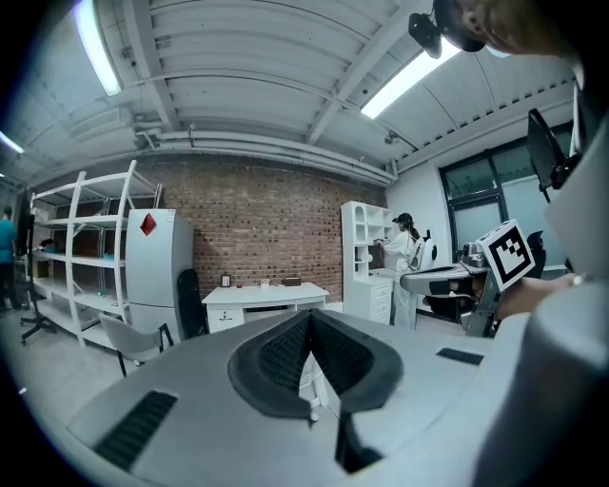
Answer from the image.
Please identify which of the desk @ (265,297) and the point at (300,194) is nearest the camera. Answer: The desk @ (265,297) is closest.
How much deeper does the point at (395,195) sit in the image than the point at (225,157) (feet)? Answer: About 2.8 ft.
The point at (245,262): less than 10 ft from camera? Answer: yes
How far from the camera would you say the point at (386,304) is (feet)? Answer: It's about 5.4 ft away.
i need the depth for the point at (215,212)
[feet] Answer: I'd say 5.2 ft.
